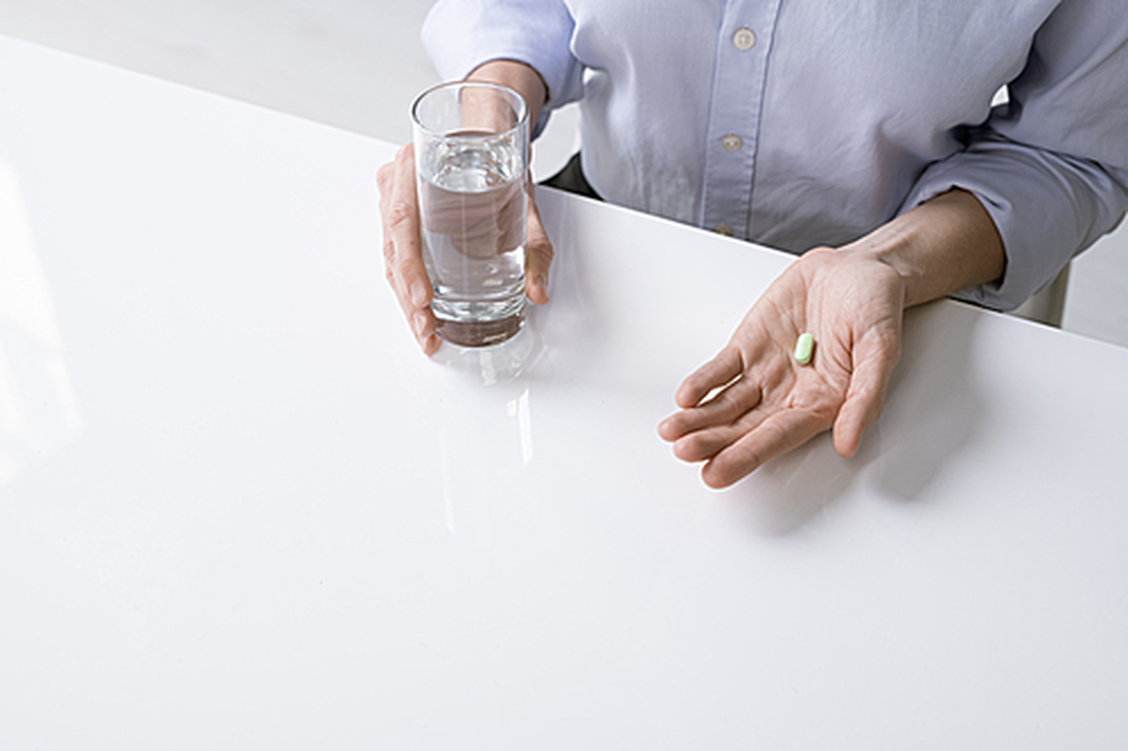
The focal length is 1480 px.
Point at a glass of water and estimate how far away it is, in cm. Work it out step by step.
Pixel: (474, 208)
Edge pixels: (468, 82), (479, 346)
Apparent size = √((479 - 468)² + (346 - 82)²) = 264 px
Physical size ≈ 14.5 cm
Depth = focal length × physical size / apparent size = 1480 × 14.5 / 264 = 81.3 cm
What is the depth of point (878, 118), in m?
0.991
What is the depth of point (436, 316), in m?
0.846
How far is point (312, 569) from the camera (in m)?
0.734
